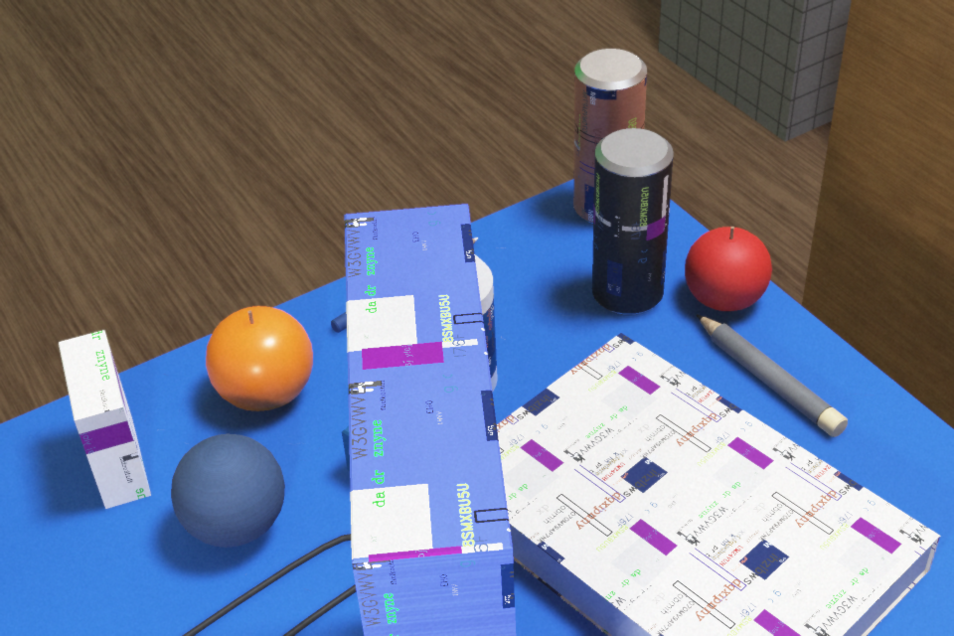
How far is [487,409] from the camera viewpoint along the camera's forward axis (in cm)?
52.5

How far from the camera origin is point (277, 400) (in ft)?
3.01

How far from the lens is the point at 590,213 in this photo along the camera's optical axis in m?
1.07

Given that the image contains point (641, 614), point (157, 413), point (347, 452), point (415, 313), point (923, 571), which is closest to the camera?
point (415, 313)

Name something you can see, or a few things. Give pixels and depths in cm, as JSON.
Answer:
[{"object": "ball", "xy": [228, 490], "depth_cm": 81.3}]

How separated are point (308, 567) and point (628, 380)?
0.24 m

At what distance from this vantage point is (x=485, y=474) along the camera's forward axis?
0.50 m

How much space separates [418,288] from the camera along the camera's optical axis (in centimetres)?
57.8

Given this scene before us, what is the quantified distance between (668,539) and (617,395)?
12.1 centimetres

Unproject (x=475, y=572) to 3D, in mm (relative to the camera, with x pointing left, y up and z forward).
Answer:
(1, -91, 484)

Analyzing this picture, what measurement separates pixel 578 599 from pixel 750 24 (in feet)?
5.70

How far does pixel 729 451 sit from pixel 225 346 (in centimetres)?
33.6

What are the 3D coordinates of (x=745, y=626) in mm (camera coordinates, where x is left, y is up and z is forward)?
(-150, -172, 760)

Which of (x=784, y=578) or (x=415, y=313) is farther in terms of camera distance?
(x=784, y=578)

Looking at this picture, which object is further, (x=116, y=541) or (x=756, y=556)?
(x=116, y=541)

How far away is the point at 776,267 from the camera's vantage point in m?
2.16

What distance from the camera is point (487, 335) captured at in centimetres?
90.7

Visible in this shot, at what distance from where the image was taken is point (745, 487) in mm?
833
